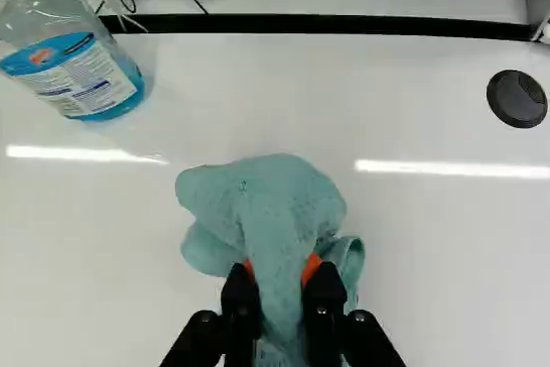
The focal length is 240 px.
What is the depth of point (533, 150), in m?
0.316
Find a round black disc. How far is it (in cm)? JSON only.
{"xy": [517, 99], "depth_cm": 32.5}
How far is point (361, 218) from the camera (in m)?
0.303
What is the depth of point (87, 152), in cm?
31.6
